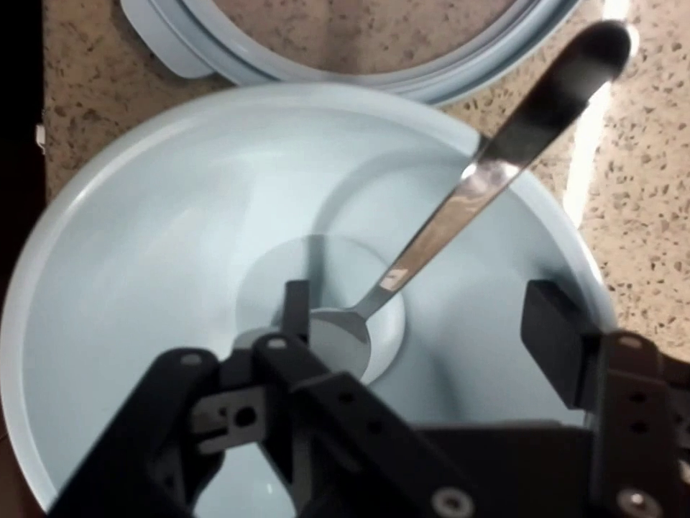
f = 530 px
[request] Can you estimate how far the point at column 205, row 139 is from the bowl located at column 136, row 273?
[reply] 6.4 centimetres.
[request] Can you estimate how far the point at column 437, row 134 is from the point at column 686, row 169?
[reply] 14.3 centimetres.
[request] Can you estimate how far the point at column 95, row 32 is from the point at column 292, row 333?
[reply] 16.3 centimetres.
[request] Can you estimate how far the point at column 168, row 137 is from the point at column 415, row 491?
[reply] 11.2 centimetres.
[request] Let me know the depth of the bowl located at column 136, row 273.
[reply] 18.7 centimetres.
